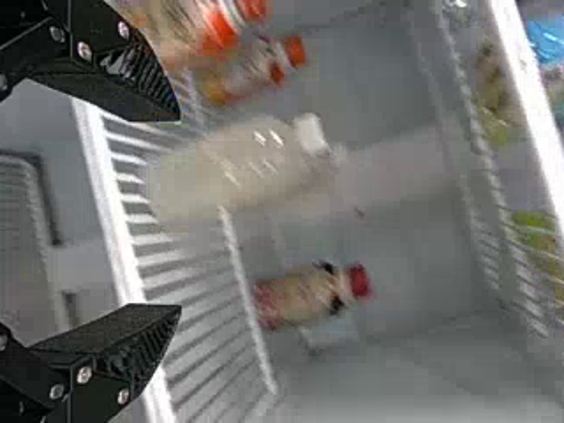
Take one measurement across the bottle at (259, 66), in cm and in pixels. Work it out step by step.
True size: about 13.0 cm
Edge pixels: (208, 100), (300, 41)
Apparent size = sqrt((300 - 208)^2 + (100 - 41)^2) = 109 px
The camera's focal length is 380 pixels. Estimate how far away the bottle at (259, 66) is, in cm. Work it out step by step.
Depth = focal length * true size / apparent size = 380 * 13.0 / 109 = 45.3 cm
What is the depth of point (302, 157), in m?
0.307
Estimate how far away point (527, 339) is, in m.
0.411
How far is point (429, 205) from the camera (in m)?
0.553
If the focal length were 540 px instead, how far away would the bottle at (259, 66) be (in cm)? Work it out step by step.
Depth = focal length * true size / apparent size = 540 * 13.0 / 109 = 64.4 cm
